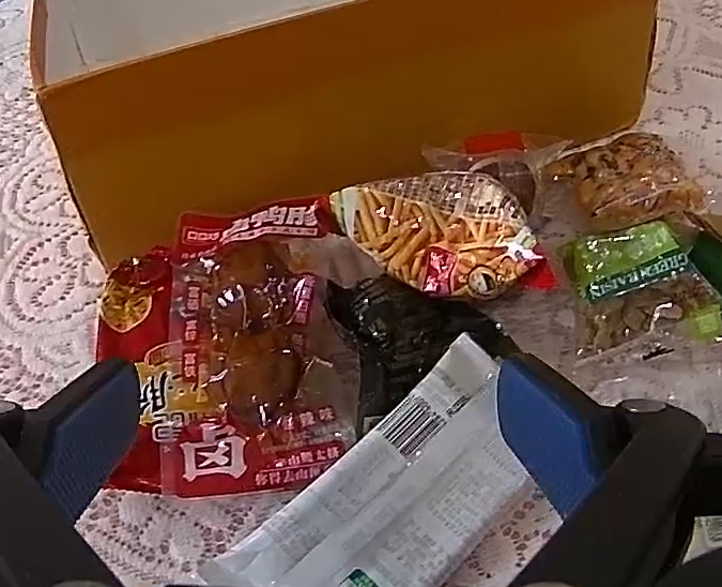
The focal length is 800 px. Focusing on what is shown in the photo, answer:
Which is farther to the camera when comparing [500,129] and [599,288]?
[500,129]

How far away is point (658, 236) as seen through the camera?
30.2 centimetres

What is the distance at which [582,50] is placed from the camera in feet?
1.193

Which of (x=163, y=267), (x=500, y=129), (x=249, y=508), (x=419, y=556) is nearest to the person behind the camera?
(x=419, y=556)

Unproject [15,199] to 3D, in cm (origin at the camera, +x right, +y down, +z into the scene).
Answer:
(-19.6, -4.9, 42.2)

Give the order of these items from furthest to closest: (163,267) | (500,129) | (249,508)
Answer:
(500,129) > (163,267) > (249,508)

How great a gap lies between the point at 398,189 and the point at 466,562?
14.3 cm

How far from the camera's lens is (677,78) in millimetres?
445

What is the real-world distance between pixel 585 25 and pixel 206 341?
225mm

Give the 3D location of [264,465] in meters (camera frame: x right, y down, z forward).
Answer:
(-0.034, 0.062, 0.283)

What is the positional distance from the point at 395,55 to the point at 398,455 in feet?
0.542

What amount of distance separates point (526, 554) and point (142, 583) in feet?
0.460

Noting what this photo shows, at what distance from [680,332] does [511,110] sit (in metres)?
0.141

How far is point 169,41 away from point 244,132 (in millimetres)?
219

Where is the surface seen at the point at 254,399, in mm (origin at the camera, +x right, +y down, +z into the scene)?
(-39, 39, 291)

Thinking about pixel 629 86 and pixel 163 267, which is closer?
pixel 163 267

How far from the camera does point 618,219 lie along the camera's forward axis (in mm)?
334

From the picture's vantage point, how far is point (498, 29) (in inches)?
13.28

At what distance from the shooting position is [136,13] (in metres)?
0.484

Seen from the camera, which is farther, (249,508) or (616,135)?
(616,135)

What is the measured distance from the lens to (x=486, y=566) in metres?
0.275

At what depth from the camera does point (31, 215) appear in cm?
41.2

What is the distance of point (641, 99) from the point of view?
0.404m
